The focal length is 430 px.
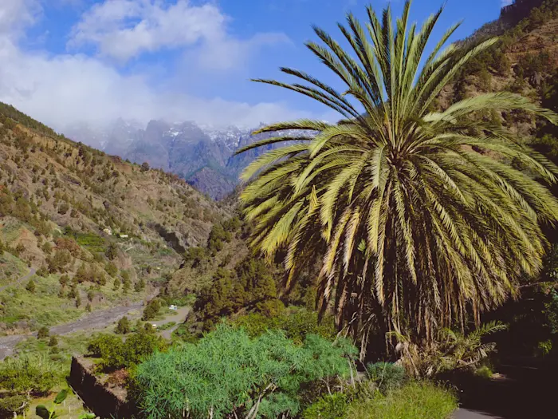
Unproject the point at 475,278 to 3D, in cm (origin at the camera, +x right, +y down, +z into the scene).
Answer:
(419, 146, 909)

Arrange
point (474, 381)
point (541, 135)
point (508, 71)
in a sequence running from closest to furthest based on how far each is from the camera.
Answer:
point (474, 381)
point (541, 135)
point (508, 71)

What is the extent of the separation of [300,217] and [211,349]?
332 centimetres

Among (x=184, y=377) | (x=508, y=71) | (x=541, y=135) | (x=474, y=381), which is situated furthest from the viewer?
(x=508, y=71)

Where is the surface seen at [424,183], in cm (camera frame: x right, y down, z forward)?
(290, -51, 851)

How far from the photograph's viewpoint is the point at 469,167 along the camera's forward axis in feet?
29.1

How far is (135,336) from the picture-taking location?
15.0 metres

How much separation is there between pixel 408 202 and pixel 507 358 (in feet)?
34.7

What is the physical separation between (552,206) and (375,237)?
362 cm

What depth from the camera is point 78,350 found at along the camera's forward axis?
38.0 meters

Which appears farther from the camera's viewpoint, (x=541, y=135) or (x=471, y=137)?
(x=541, y=135)

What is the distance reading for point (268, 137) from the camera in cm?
969

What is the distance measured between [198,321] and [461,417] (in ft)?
106

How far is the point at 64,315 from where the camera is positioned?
58.2 m

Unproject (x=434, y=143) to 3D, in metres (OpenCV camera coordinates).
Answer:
(3.29, -1.40, 9.05)

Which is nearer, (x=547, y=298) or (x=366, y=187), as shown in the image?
(x=366, y=187)

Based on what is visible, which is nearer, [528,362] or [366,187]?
[366,187]

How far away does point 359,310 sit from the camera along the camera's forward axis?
375 inches

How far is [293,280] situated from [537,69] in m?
37.0

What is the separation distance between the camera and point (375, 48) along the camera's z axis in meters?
9.20

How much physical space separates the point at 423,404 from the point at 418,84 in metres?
6.56

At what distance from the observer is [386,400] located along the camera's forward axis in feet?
25.9

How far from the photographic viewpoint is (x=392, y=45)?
887cm
